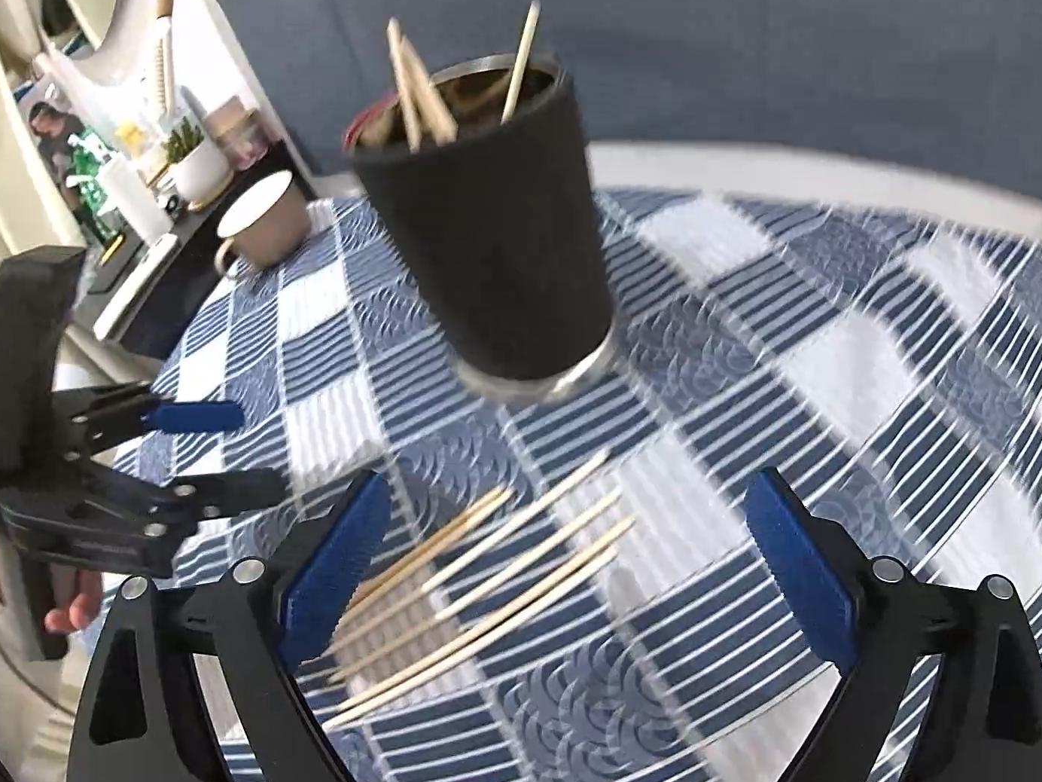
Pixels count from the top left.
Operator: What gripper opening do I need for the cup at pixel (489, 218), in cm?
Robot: 9.1 cm
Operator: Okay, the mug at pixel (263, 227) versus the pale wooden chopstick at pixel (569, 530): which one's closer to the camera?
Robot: The pale wooden chopstick
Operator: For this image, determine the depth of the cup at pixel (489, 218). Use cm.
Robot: 17.5 cm
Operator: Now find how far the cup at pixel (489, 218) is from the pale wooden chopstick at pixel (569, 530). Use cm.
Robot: 15.2 cm
